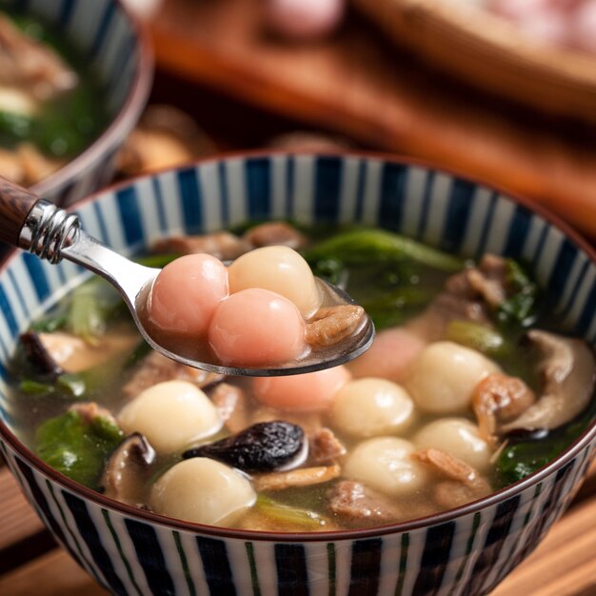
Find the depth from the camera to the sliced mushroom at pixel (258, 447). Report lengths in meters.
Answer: I'd say 0.369 meters.
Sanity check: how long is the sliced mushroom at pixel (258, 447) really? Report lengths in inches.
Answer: It measures roughly 1.2 inches.
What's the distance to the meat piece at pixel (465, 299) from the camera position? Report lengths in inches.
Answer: 16.7 inches from the camera.
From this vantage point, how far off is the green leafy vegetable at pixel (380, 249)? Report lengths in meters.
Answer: That's 0.438 meters.
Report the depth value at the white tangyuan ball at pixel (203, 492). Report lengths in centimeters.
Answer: About 35.5 centimeters.
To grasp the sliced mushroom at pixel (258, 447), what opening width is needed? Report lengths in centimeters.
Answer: The sliced mushroom at pixel (258, 447): about 1.2 centimeters.
